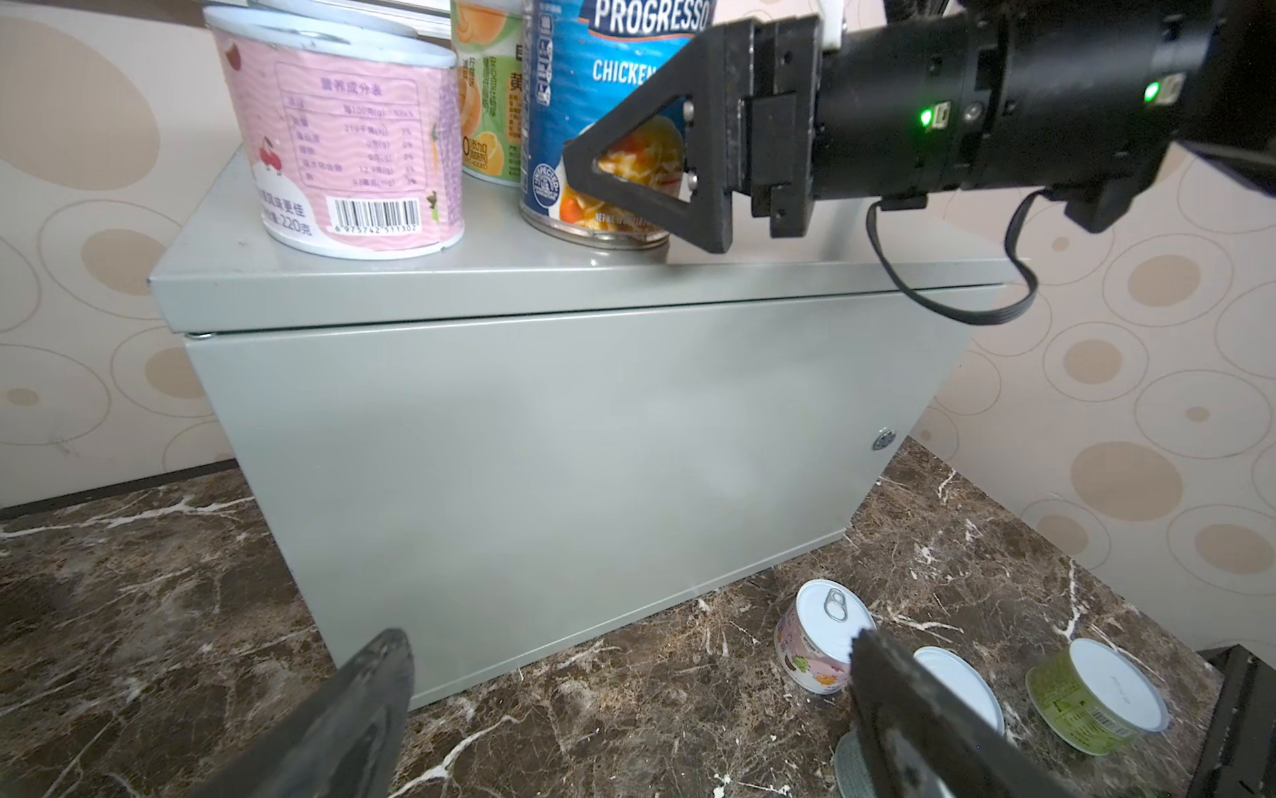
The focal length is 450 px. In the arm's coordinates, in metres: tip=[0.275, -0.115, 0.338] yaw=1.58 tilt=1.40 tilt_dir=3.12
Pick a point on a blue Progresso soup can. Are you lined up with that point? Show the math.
Blue Progresso soup can: at (607, 104)
Spot straight below the gripper: below the picture
Error right in the picture ≈ -0.019 m
Error up in the picture ≈ 0.167 m
Picture right, in the arm's axes = (cos(yaw), sin(yaw)) = (cos(1.58), sin(1.58)) = (-0.009, 1.000)
Picture up, in the arm's axes = (-sin(yaw), cos(yaw)) = (-1.000, -0.009)
Move = error right * picture right + error up * picture up = -0.019 * (-0.009, 1.000) + 0.167 * (-1.000, -0.009) = (-0.167, -0.021) m
New position = tip + move = (0.275, -0.115) + (-0.167, -0.021) = (0.108, -0.136) m
Distance to move = sqrt((-0.167)^2 + (-0.021)^2) = 0.168 m
Lined up (within 0.02 m)? 0.168 >= 0.02, so no
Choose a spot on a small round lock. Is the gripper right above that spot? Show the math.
Small round lock: at (882, 439)
Spot straight below the gripper: below the picture
Error right in the picture ≈ 0.284 m
Error up in the picture ≈ 0.287 m
Picture right, in the arm's axes = (cos(yaw), sin(yaw)) = (cos(1.58), sin(1.58)) = (-0.009, 1.000)
Picture up, in the arm's axes = (-sin(yaw), cos(yaw)) = (-1.000, -0.009)
Move = error right * picture right + error up * picture up = 0.284 * (-0.009, 1.000) + 0.287 * (-1.000, -0.009) = (-0.290, 0.281) m
New position = tip + move = (0.275, -0.115) + (-0.290, 0.281) = (-0.015, 0.166) m
Distance to move = sqrt((-0.290)^2 + 0.281^2) = 0.404 m
Lined up (within 0.02 m)? 0.404 >= 0.02, so no
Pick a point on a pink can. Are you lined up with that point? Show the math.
Pink can: at (346, 138)
Spot straight below the gripper: below the picture
Error right in the picture ≈ -0.101 m
Error up in the picture ≈ 0.118 m
Picture right, in the arm's axes = (cos(yaw), sin(yaw)) = (cos(1.58), sin(1.58)) = (-0.009, 1.000)
Picture up, in the arm's axes = (-sin(yaw), cos(yaw)) = (-1.000, -0.009)
Move = error right * picture right + error up * picture up = -0.101 * (-0.009, 1.000) + 0.118 * (-1.000, -0.009) = (-0.117, -0.102) m
New position = tip + move = (0.275, -0.115) + (-0.117, -0.102) = (0.158, -0.217) m
Distance to move = sqrt((-0.117)^2 + (-0.102)^2) = 0.155 m
Lined up (within 0.02 m)? 0.155 >= 0.02, so no
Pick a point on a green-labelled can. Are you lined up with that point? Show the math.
Green-labelled can: at (490, 104)
Spot straight below the gripper: below the picture
Error right in the picture ≈ -0.085 m
Error up in the picture ≈ 0.245 m
Picture right, in the arm's axes = (cos(yaw), sin(yaw)) = (cos(1.58), sin(1.58)) = (-0.009, 1.000)
Picture up, in the arm's axes = (-sin(yaw), cos(yaw)) = (-1.000, -0.009)
Move = error right * picture right + error up * picture up = -0.085 * (-0.009, 1.000) + 0.245 * (-1.000, -0.009) = (-0.244, -0.087) m
New position = tip + move = (0.275, -0.115) + (-0.244, -0.087) = (0.031, -0.202) m
Distance to move = sqrt((-0.244)^2 + (-0.087)^2) = 0.259 m
Lined up (within 0.02 m)? 0.259 >= 0.02, so no
